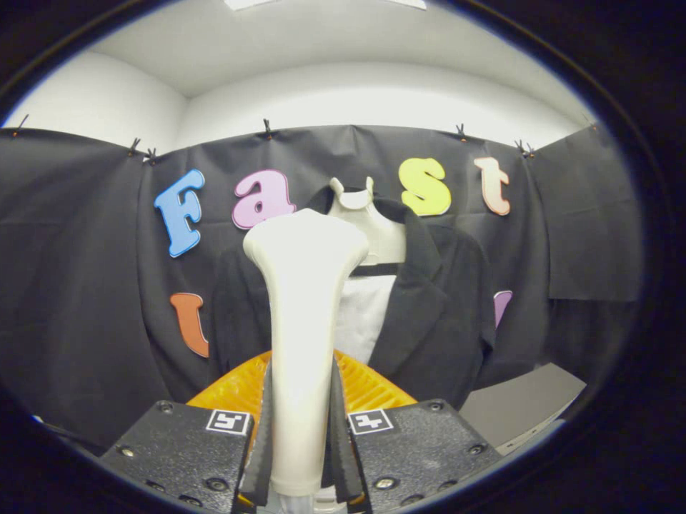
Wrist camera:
From the viewpoint of this shot, is the garment steamer at pixel (304,321) under 80 mm away?
(A) No (B) Yes
(A) No

From the viewpoint of this shot, is the black jacket at pixel (442,307) under 630 mm away?
(A) Yes (B) No
(A) Yes

From the viewpoint of this shot, is the point at (418,199) under 400 mm away?
(A) Yes (B) No
(B) No

From the viewpoint of this shot, is the point at (189,278) under 500 mm away?
(A) No (B) Yes
(A) No

From the viewpoint of this shot, is the point at (335,383) under 150 mm away?
(A) No (B) Yes
(B) Yes

From the viewpoint of this shot, is the point at (342,158) under 400 mm away?
(A) Yes (B) No
(B) No

Find the depth of the point at (345,167).
(A) 767 mm (B) 1375 mm
(A) 767 mm

300 mm: is the point at (186,218) farther than that from the camera?
(A) Yes (B) No
(A) Yes

